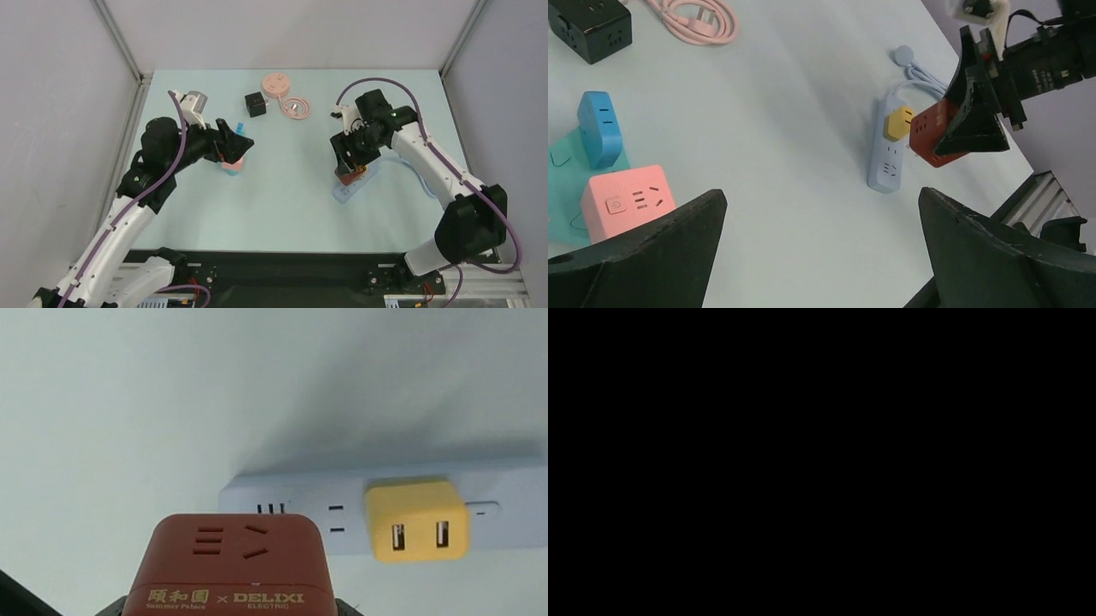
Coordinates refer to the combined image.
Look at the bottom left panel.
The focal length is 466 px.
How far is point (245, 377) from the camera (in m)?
0.249
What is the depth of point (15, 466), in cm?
30.7
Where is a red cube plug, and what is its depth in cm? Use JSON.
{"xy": [229, 605], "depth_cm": 11.3}
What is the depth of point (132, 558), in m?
0.319
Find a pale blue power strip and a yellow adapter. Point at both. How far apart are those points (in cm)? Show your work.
Pale blue power strip: pixel (312, 494), depth ≈ 24.8 cm
Yellow adapter: pixel (417, 520), depth ≈ 19.1 cm
Difference in the image plane ≈ 3.7 cm
Depth difference = 24.8 - 19.1 = 5.7 cm
Total distance = √(difference in the image plane² + depth difference²) = √(3.7² + 5.7²) = 6.8 cm
